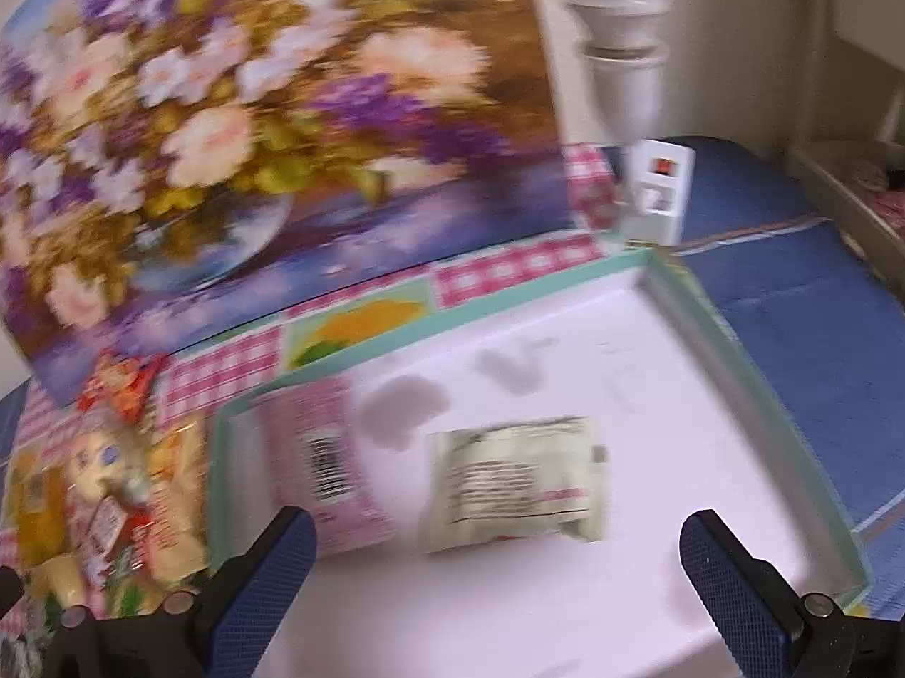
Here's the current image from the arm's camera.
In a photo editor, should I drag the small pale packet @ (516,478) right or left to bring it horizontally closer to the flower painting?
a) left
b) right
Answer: a
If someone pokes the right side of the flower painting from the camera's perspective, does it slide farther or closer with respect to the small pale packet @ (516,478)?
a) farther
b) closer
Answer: a
